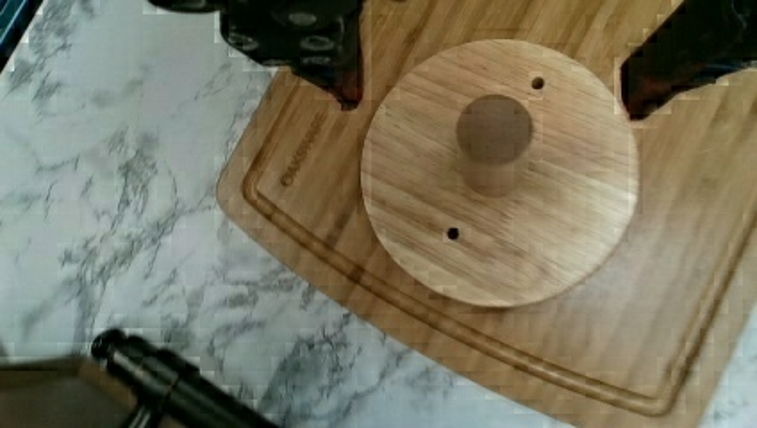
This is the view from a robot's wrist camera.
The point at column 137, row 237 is 0 in above the work surface.
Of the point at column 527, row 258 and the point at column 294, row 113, the point at column 527, row 258 is higher.
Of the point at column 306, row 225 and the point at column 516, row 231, the point at column 516, row 231 is higher.
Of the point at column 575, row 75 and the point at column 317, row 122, the point at column 317, row 122 is lower.
